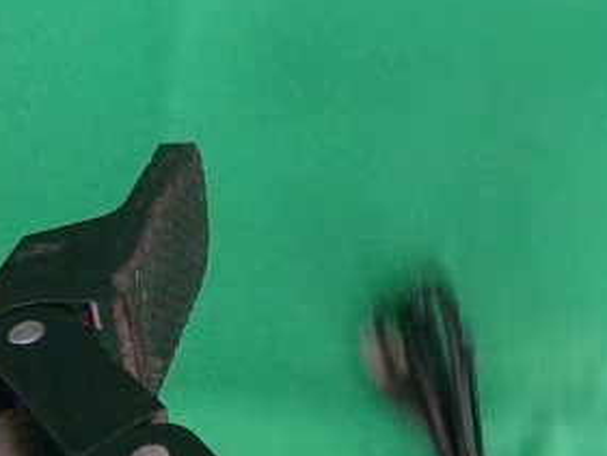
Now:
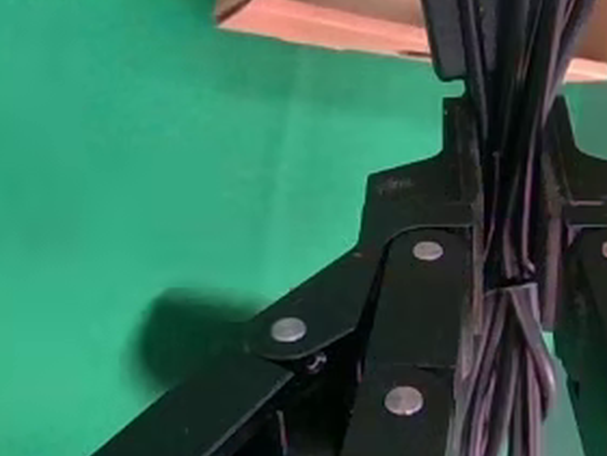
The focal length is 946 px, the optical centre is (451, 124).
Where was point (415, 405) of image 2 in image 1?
on the gripper
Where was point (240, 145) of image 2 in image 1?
out of view
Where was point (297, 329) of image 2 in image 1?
on the gripper
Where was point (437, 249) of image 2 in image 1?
on the gripper
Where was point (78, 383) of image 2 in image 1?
out of view
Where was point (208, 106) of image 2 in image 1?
out of view
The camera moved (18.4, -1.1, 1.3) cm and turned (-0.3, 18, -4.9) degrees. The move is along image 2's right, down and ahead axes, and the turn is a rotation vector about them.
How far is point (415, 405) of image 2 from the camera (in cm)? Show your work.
In image 1: it moves with the camera, so can't triangulate
Estimated depth ≈ 8.7 cm
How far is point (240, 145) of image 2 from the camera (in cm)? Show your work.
In image 1: out of view, so can't triangulate
Estimated depth ≈ 40.0 cm
